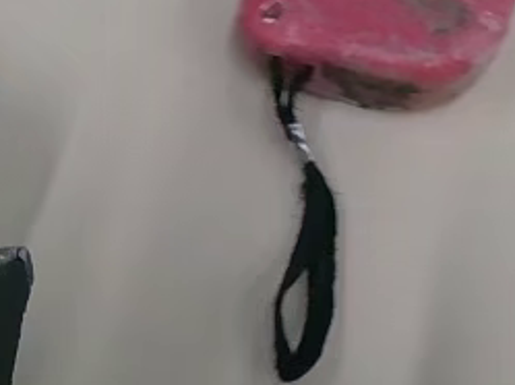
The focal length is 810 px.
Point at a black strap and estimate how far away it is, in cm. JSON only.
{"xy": [313, 253], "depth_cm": 16.1}
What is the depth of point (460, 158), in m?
0.175
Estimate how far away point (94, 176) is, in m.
0.166
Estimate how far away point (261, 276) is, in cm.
16.0
